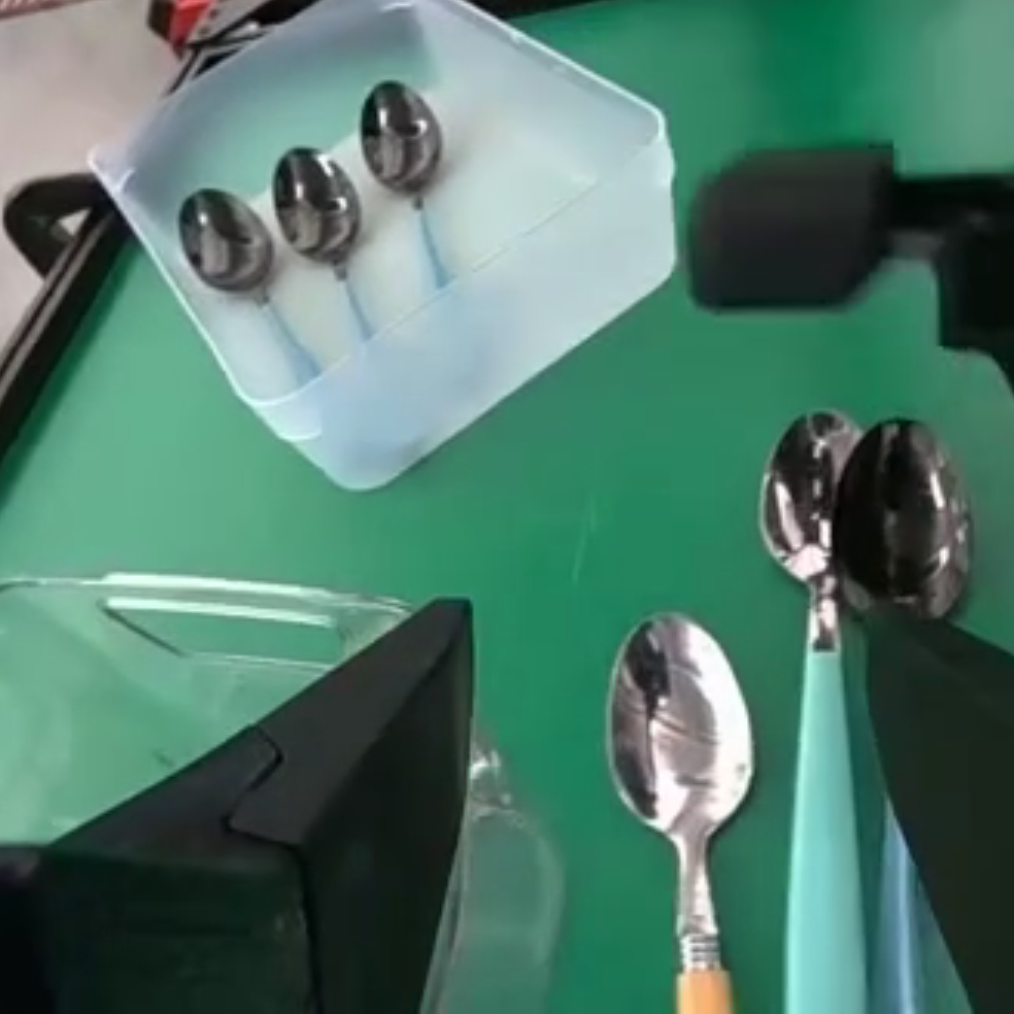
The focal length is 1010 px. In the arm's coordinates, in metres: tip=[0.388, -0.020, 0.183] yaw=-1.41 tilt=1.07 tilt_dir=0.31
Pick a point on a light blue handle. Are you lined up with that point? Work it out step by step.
Light blue handle: at (823, 919)
Going straight down, the gripper lands: below the image
Error right in the image ≈ 0.005 m
Error up in the image ≈ 0.018 m
Image right, in the arm's axes = (cos(yaw), sin(yaw)) = (cos(-1.41), sin(-1.41)) = (0.160, -0.987)
Image up, in the arm's axes = (-sin(yaw), cos(yaw)) = (0.987, 0.160)
Move = error right * image right + error up * image up = 0.005 * (0.160, -0.987) + 0.018 * (0.987, 0.160) = (0.019, -0.002) m
New position = tip + move = (0.388, -0.020) + (0.019, -0.002) = (0.407, -0.022) m
Distance to move = sqrt(0.019^2 + (-0.002)^2) = 0.019 m
Lined up (within 0.02 m)? 0.019 < 0.02, so yes
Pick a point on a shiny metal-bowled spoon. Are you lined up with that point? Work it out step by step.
Shiny metal-bowled spoon: at (678, 715)
Going straight down, the gripper lands: below the image
Error right in the image ≈ -0.027 m
Error up in the image ≈ 0.074 m
Image right, in the arm's axes = (cos(yaw), sin(yaw)) = (cos(-1.41), sin(-1.41)) = (0.160, -0.987)
Image up, in the arm's axes = (-sin(yaw), cos(yaw)) = (0.987, 0.160)
Move = error right * image right + error up * image up = -0.027 * (0.160, -0.987) + 0.074 * (0.987, 0.160) = (0.069, 0.038) m
New position = tip + move = (0.388, -0.020) + (0.069, 0.038) = (0.457, 0.018) m
Distance to move = sqrt(0.069^2 + 0.038^2) = 0.079 m
Lined up (within 0.02 m)? 0.079 >= 0.02, so no
